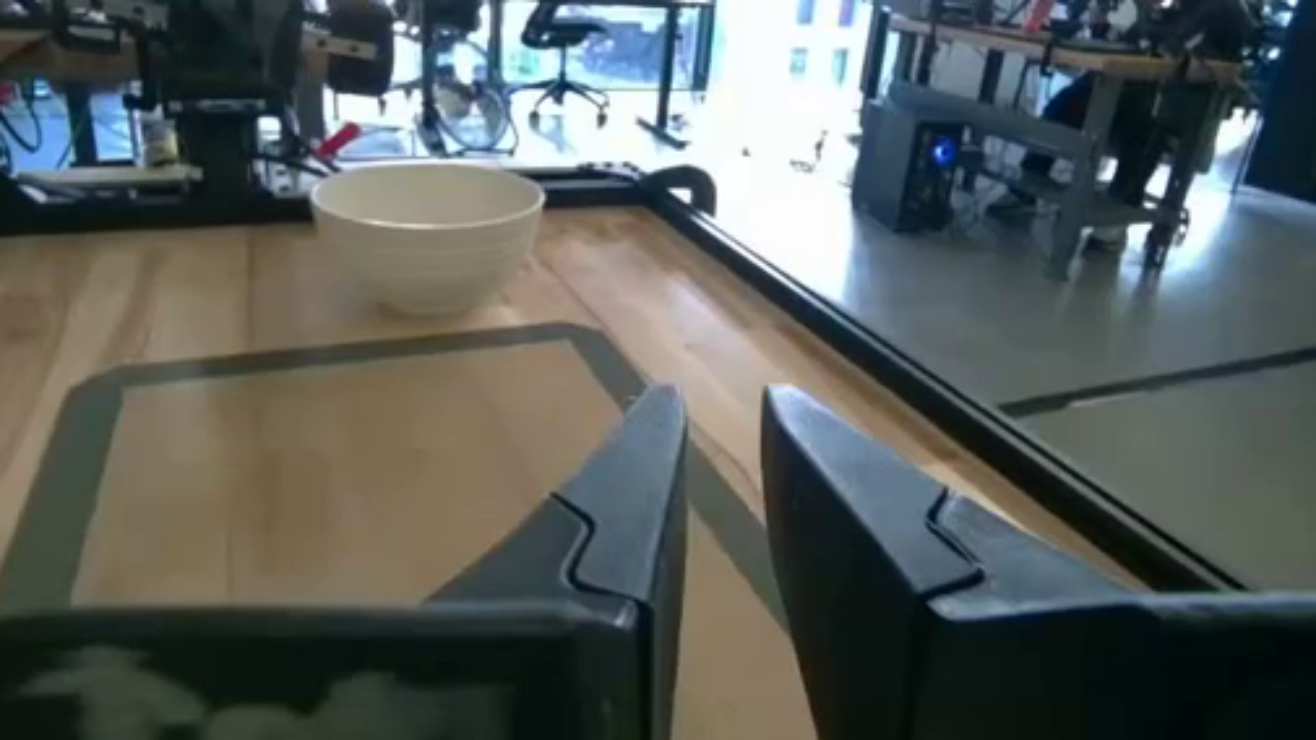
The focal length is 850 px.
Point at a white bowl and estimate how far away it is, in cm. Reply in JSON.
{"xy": [413, 201], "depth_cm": 62.8}
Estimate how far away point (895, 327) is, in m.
2.640
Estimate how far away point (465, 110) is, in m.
3.807
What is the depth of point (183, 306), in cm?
53.7
